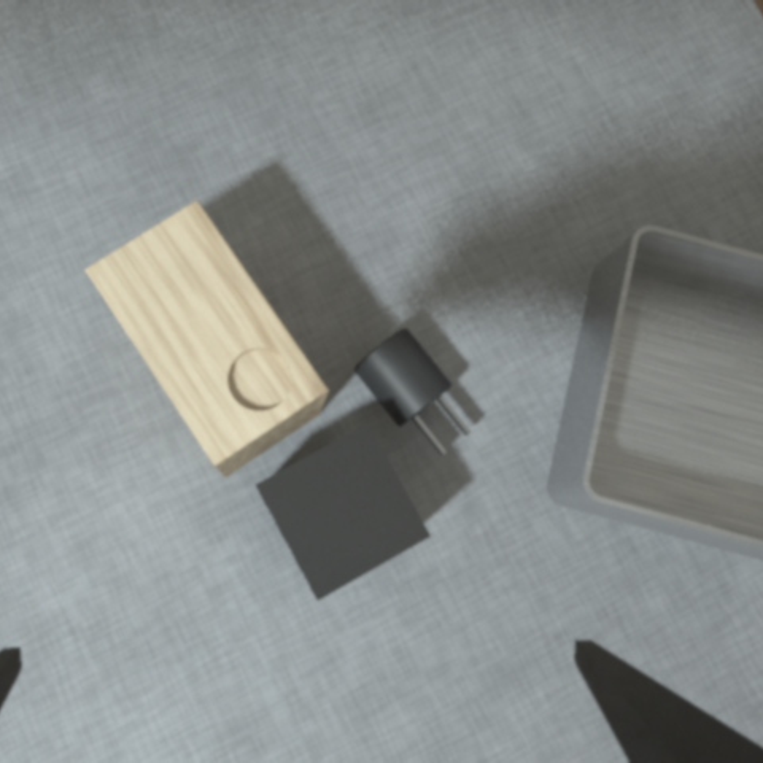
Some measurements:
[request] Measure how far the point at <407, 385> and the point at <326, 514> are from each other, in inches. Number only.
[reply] 2.4
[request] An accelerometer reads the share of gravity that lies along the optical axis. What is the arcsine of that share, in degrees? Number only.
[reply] 78
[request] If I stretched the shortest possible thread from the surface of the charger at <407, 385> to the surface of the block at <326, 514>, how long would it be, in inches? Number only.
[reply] 0.6
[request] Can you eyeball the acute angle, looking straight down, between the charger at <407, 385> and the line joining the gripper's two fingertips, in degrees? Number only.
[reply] 53
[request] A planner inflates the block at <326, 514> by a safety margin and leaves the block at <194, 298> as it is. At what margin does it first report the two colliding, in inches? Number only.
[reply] 0.5
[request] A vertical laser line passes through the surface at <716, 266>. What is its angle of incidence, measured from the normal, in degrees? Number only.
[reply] 90
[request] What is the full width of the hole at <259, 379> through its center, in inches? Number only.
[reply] 0.9
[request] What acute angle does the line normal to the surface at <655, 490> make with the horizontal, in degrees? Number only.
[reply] 90
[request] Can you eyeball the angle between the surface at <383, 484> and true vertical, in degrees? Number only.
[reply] 90
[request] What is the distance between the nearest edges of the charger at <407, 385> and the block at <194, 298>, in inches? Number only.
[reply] 0.8
